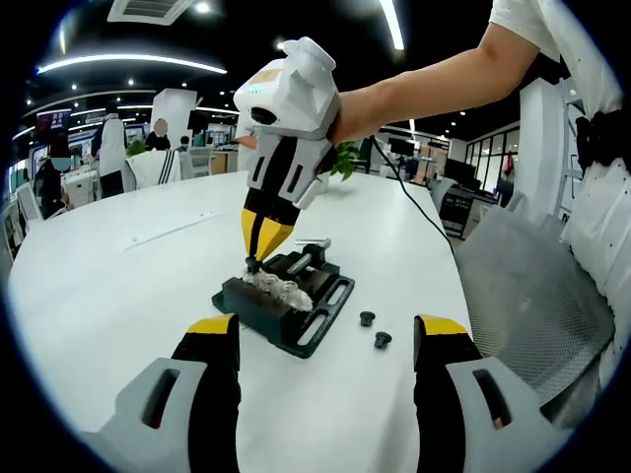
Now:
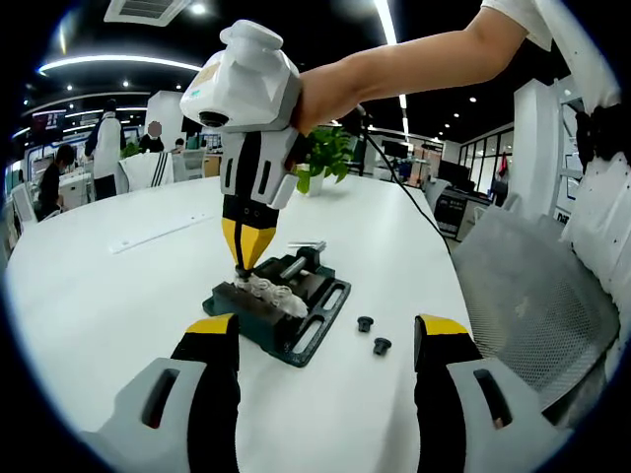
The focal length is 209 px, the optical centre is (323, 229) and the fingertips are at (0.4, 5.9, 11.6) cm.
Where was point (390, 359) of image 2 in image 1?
[390, 353]
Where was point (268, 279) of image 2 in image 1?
[276, 274]
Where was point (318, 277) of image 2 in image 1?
[324, 273]
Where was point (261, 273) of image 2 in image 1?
[269, 269]
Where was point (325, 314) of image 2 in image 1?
[329, 309]
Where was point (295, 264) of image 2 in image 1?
[301, 261]
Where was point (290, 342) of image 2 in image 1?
[295, 334]
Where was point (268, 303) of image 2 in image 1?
[275, 297]
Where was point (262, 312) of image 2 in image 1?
[270, 306]
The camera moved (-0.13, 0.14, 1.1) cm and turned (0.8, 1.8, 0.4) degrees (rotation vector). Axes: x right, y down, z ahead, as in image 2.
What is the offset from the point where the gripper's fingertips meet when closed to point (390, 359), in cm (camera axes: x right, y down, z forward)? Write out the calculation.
In image 1: (390, 353)
Lens distortion: too large to triangulate
Depth by eye: about 18.2 cm
Right of the camera: about 7.1 cm
Down from the camera: about 13.8 cm
Offset = (right, down, depth) - fingertips = (7.1, 13.8, 18.2) - (0.4, 5.9, 11.6) = (6.7, 7.9, 6.6) cm
If I closed now, would that point be between the fingertips? no
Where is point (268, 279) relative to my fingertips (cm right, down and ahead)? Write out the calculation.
In image 1: (276, 274)
Lens distortion: small
Corrected for the turn = (276, 274) rotated by (-0.8, -1.8, -0.4) degrees = (269, 278)
Shift in x = 269 - 268 = 1 px, too small to triangulate
Depth by eye: about 23.0 cm
Right of the camera: about -6.3 cm
Down from the camera: about 5.7 cm
Offset = (right, down, depth) - fingertips = (-6.3, 5.7, 23.0) - (0.4, 5.9, 11.6) = (-6.7, -0.2, 11.4) cm
If I closed now, would that point be between the fingertips? no
